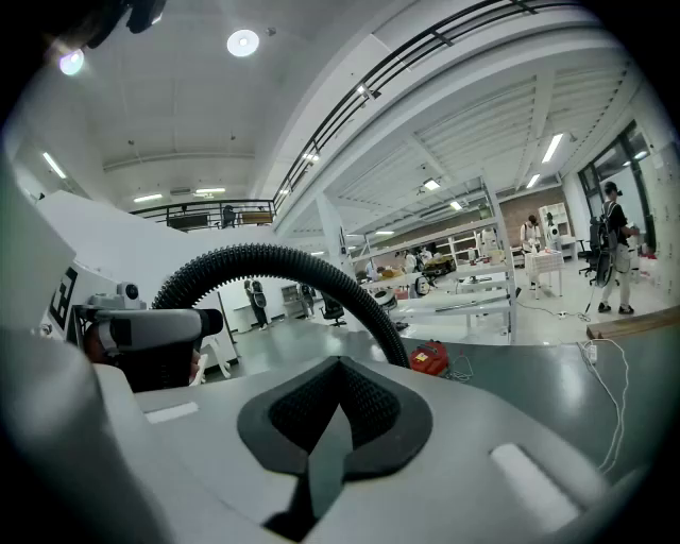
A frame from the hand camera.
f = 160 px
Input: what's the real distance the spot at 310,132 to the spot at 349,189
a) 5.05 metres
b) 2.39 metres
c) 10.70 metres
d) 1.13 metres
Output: b
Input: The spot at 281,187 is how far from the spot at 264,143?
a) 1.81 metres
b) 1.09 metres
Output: a
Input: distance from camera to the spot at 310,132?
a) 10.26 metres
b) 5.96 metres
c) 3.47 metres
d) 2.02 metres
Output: c
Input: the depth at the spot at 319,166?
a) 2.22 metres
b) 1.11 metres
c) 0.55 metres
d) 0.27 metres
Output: a
